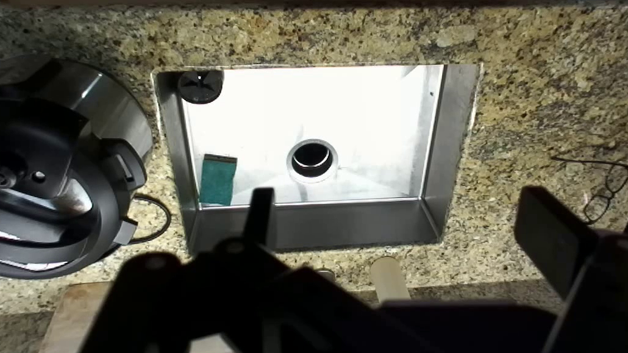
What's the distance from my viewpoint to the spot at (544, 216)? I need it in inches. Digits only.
5.5
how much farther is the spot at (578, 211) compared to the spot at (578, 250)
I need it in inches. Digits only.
30.7
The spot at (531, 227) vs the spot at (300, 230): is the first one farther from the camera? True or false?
false
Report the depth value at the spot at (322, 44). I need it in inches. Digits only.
25.5
